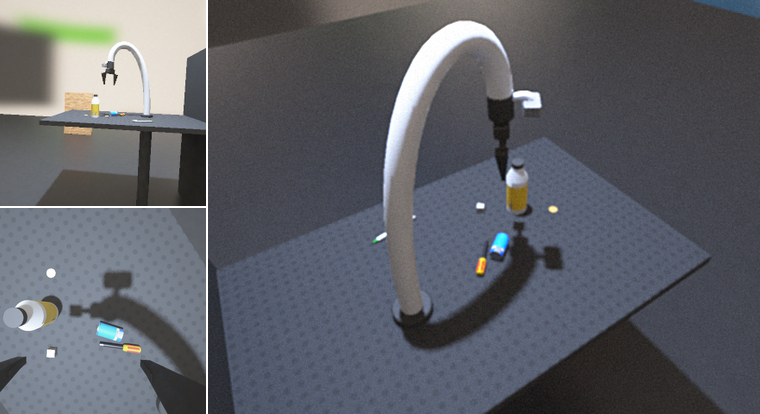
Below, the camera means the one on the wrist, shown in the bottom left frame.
Q: Between the bottle at x=31, y=315 and the block at x=51, y=352, which is at greater depth?
A: the block
Q: Estimate depth: the coin at x=51, y=273.
A: around 13.9 inches
Q: How far does the battery at x=110, y=332 lie from the point of view of this shot?
A: around 13.3 inches
Q: Nearer to camera: point x=184, y=216, or the screwdriver at x=123, y=347?
A: the screwdriver at x=123, y=347
Q: Length of the straight line joining the screwdriver at x=123, y=347 and the coin at x=51, y=273?
A: around 10.4 inches
Q: What depth does the camera see point x=158, y=334 at?
A: around 15.0 inches
